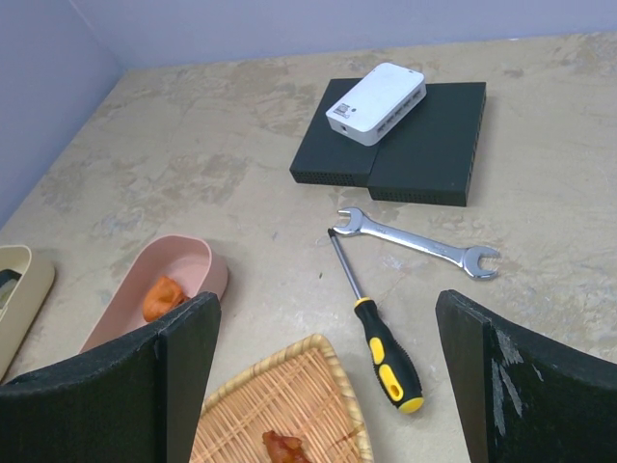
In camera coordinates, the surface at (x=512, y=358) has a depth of 8.5 cm.
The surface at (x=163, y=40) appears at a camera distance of 75.1 cm.
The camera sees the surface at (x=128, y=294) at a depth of 45.6 cm.
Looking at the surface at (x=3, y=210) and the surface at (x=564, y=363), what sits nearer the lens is the surface at (x=564, y=363).
